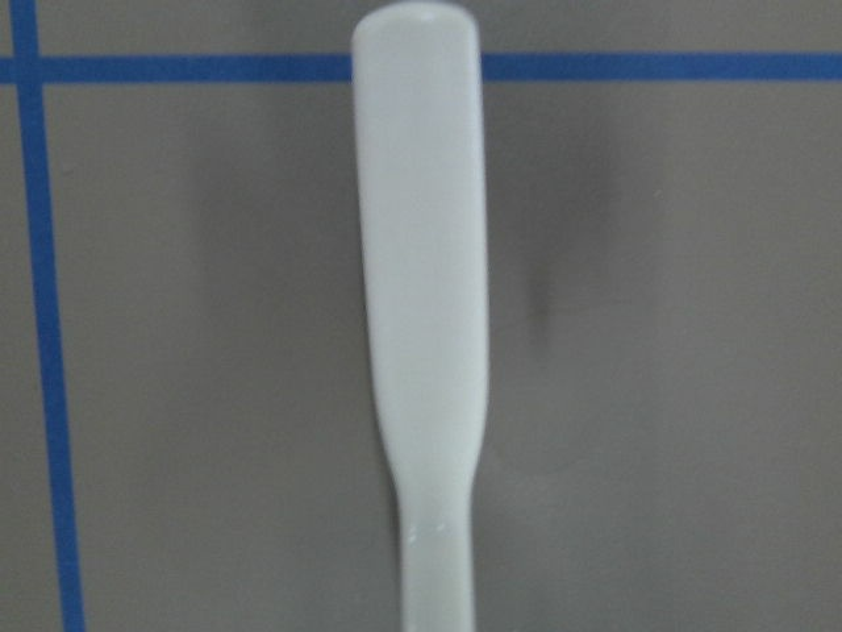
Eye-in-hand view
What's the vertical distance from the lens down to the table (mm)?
243 mm

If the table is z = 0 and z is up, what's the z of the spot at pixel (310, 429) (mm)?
0 mm

